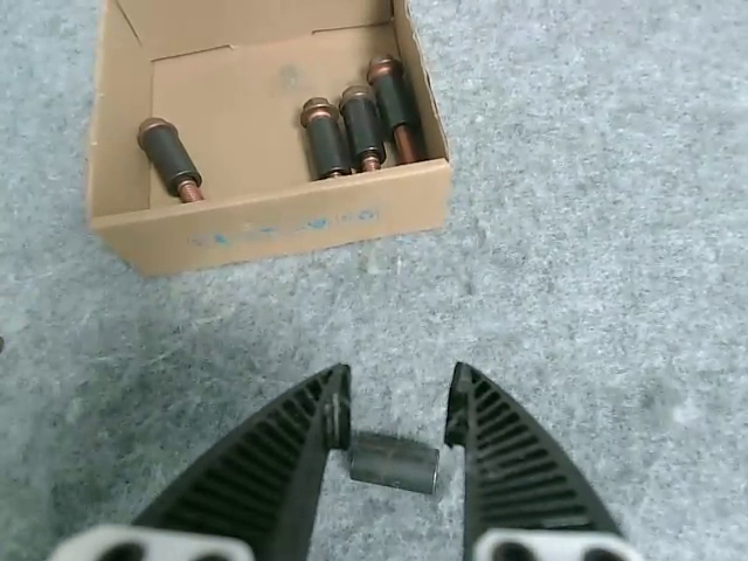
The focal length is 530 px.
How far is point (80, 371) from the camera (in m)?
0.244
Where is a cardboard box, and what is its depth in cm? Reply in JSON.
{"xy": [269, 222], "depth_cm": 23.2}
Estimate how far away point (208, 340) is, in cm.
24.6
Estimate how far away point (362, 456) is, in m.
0.208
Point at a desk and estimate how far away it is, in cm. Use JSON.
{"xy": [608, 234], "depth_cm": 25.9}
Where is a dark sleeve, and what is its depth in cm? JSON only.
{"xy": [395, 463], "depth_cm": 20.7}
